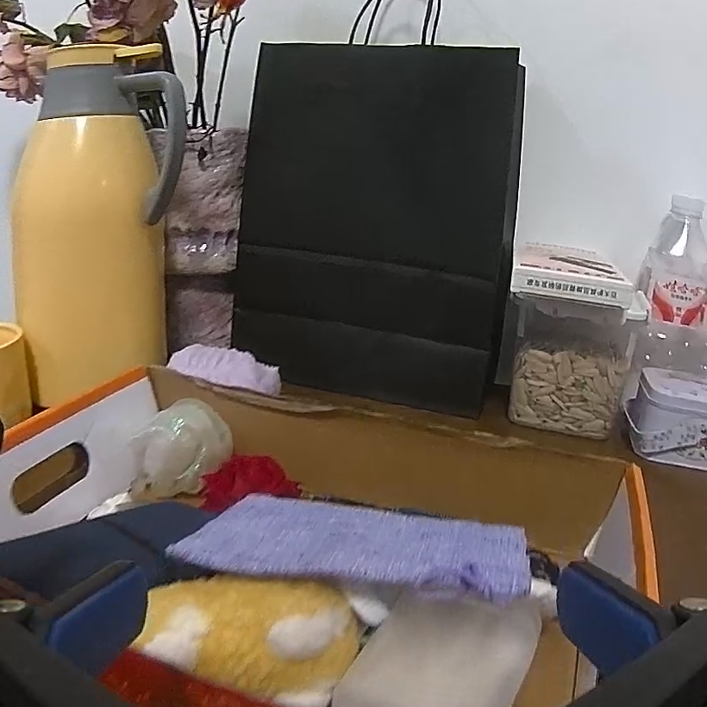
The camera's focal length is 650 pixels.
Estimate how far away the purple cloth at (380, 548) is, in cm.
27.2
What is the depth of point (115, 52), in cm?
43.9
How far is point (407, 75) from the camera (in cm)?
49.8
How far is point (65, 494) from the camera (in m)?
0.35
